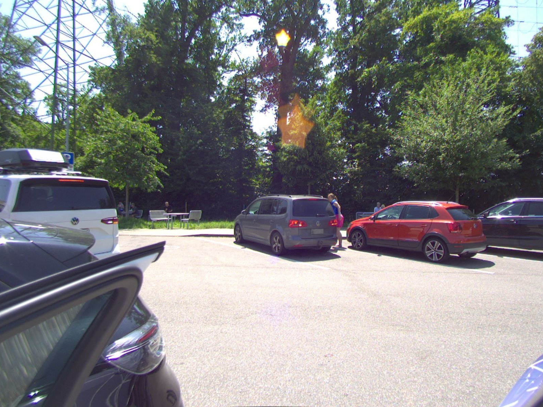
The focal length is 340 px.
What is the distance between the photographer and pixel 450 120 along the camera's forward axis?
17.9 m

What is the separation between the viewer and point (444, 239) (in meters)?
7.97

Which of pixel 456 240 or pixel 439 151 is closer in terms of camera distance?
pixel 456 240

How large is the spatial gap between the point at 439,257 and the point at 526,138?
16883mm

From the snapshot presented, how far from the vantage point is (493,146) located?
572 inches

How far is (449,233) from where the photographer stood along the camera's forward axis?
7.88m

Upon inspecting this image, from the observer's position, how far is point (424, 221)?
841cm

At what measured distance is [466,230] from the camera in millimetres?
7869

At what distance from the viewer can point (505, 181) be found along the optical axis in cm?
1721

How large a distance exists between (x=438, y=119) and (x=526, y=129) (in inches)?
281

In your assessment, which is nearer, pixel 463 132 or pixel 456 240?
pixel 456 240

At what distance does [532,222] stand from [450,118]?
1072cm

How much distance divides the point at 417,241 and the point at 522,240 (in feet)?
10.2

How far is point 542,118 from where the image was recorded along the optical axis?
2039cm

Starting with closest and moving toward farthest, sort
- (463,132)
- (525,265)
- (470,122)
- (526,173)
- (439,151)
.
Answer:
(525,265)
(463,132)
(470,122)
(439,151)
(526,173)

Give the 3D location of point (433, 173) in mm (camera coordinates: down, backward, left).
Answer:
(-1548, -17427, -9347)

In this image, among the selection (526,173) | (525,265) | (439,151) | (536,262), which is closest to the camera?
(525,265)

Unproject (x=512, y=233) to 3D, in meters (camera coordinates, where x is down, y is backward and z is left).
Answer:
(0.79, -9.11, -7.11)

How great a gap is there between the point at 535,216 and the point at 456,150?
770 cm

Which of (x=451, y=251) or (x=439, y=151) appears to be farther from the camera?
(x=439, y=151)

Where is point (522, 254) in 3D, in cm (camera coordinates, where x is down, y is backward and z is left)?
(136, -896, -726)

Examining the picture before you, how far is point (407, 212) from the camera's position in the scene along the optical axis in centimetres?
895

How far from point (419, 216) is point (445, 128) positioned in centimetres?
1021
